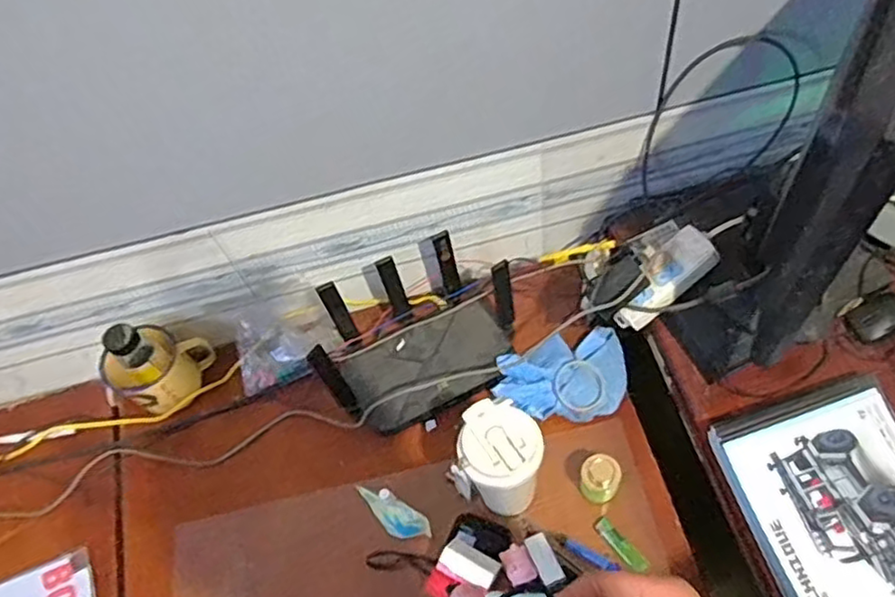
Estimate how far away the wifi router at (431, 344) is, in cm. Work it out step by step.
Endpoints: (311, 369), (511, 281)
Actual size ≈ 28.2 cm
Size in the image = √((511 − 311)² + (369 − 281)²) = 219 px
Focal length ≈ 670 px
Distance = focal length × actual size / size in the image = 670 × 28.2 / 219 = 86.3 cm
